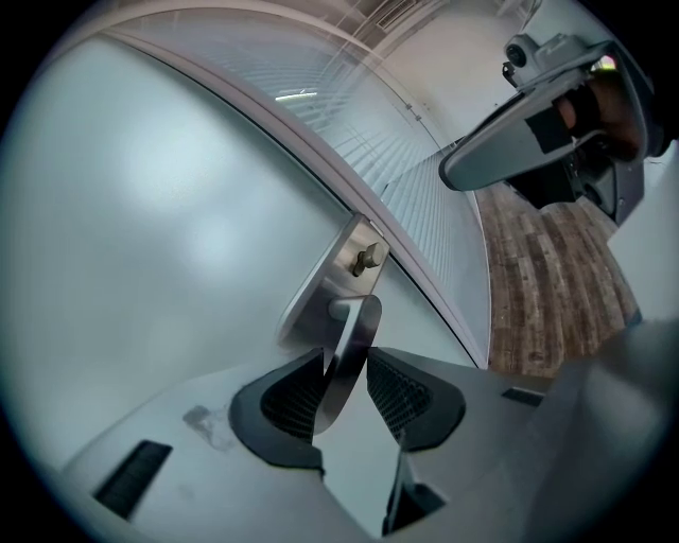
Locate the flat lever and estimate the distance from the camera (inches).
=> <350, 340>, 3.9 inches
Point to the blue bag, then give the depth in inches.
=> No blue bag in view, so I can't say.
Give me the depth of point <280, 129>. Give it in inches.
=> Looks like 6.6 inches.
